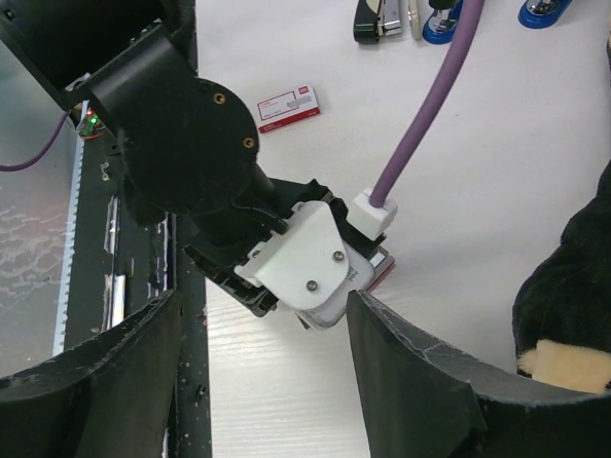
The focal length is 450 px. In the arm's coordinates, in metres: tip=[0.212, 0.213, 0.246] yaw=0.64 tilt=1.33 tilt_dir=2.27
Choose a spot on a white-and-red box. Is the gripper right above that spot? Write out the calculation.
White-and-red box: pixel (290, 107)
Spot straight below the gripper: (343, 389)
Offset right in the image ≈ -0.033 m
Offset up in the image ≈ 0.289 m
Image right, in the arm's axes = (cos(yaw), sin(yaw)) = (cos(0.64), sin(0.64)) = (0.802, 0.597)
Image up, in the arm's axes = (-sin(yaw), cos(yaw)) = (-0.597, 0.802)
Move = offset right × image right + offset up × image up = -0.033 × (0.802, 0.597) + 0.289 × (-0.597, 0.802) = (-0.199, 0.212) m
New position = tip + move = (0.212, 0.213) + (-0.199, 0.212) = (0.013, 0.425) m
Distance to move = √((-0.199)² + 0.212²) = 0.291 m
Lined up (within 0.02 m)? 0.291 ≥ 0.02, so no
